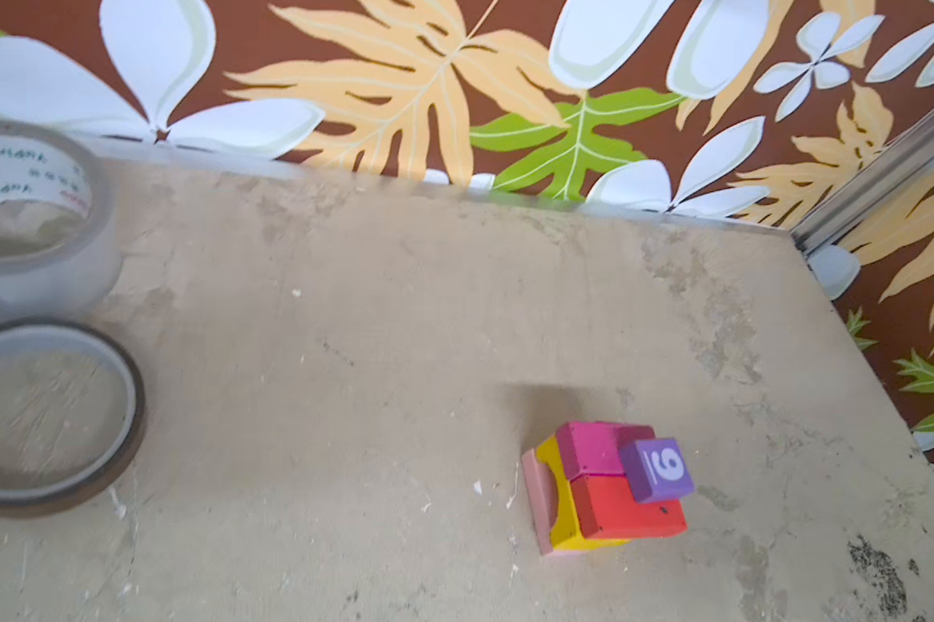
Does a 6.9 cm opening suffice to grasp the purple cube at 657,474 across its width? Yes or no?
Answer:
yes
Estimate the distance from the camera to the orange block at 615,517. Answer in centimetres. Tell me briefly.
Answer:
Around 28.3 cm.
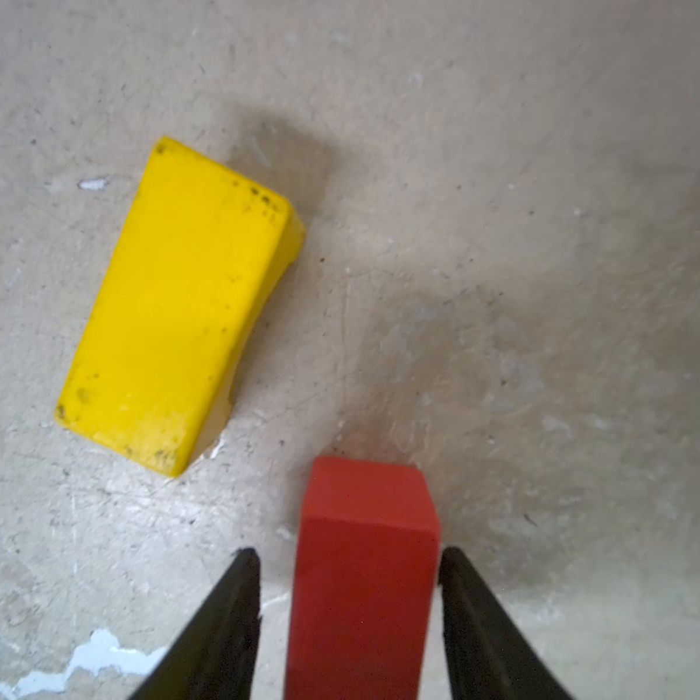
Does a 6.2 cm opening suffice to grasp the yellow block at 212,237 across its width? Yes or no?
Answer:
yes
Estimate the distance from the camera to the yellow block at 212,237. Answer in centimetres. Tell me briefly.
Answer:
Around 7.6 cm.
